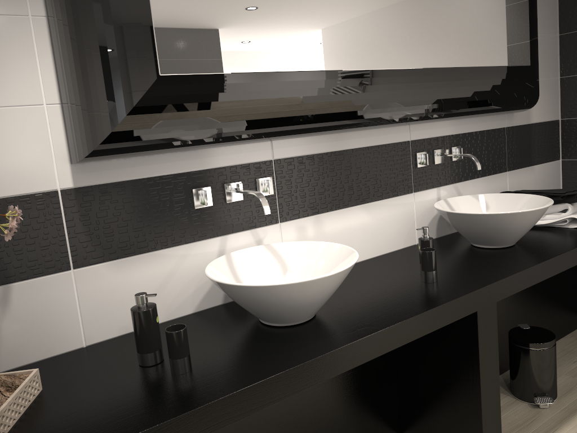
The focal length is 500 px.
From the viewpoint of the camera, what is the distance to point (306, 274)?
199 centimetres

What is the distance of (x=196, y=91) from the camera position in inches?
65.3

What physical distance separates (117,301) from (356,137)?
130 cm

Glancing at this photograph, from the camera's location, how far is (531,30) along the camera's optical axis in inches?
107

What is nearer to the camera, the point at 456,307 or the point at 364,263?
the point at 456,307

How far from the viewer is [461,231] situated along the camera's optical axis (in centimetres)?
248

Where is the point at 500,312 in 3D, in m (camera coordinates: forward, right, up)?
(2.85, 1.21, -0.64)

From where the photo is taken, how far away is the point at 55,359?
1.67m

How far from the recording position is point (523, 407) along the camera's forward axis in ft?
8.41

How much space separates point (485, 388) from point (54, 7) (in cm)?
209

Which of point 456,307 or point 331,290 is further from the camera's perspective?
point 456,307

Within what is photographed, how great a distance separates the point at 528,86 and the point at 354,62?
130 cm

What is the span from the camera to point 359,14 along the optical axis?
6.64 feet

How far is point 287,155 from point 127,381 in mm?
1124

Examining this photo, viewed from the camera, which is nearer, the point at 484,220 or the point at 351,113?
the point at 351,113

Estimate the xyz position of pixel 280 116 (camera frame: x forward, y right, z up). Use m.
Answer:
(1.89, -0.03, 0.31)

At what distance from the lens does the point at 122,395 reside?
1390mm

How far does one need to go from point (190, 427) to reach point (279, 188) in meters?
1.12

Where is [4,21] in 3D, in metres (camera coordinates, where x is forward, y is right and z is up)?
(1.56, -0.89, 0.56)

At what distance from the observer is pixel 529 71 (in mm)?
2739

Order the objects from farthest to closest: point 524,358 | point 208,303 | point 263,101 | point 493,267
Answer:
point 524,358
point 493,267
point 208,303
point 263,101

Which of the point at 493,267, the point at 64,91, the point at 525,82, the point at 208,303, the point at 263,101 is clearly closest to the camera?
the point at 64,91

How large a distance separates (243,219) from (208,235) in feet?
0.55
